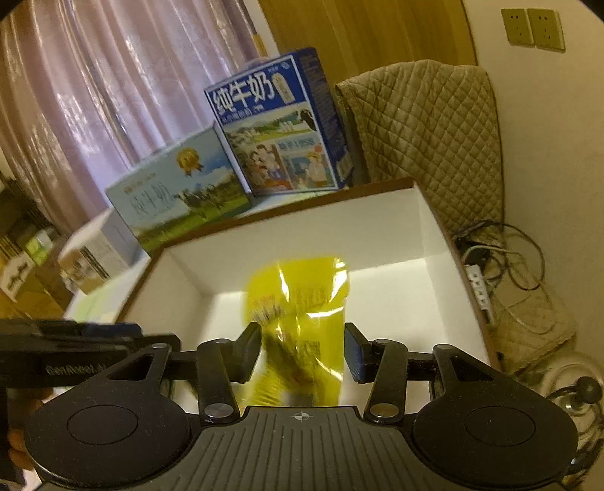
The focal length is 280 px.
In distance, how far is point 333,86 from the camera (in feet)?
1.757

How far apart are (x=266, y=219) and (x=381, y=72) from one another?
0.458 meters

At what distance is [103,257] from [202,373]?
0.682 metres

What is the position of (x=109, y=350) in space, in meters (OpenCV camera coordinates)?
(-0.100, 0.046, 0.117)

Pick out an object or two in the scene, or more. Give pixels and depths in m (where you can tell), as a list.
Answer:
- yellow packet (302, 321): 0.137 m
- white box (434, 234)

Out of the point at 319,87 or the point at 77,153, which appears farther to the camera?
the point at 77,153

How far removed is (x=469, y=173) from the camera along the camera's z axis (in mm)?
626

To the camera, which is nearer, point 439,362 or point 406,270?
point 439,362

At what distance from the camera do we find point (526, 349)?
0.456 metres

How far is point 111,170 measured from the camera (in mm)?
1338

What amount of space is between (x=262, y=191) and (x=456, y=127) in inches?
19.87

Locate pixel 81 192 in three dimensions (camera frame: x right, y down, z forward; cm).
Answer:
(-140.1, -44.0, 135.9)

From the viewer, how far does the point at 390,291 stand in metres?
0.326

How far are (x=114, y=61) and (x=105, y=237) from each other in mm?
1193

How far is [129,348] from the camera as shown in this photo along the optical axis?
135 mm

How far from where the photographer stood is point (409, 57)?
505 mm

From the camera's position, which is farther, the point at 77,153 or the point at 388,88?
the point at 77,153

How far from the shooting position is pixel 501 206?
0.679m
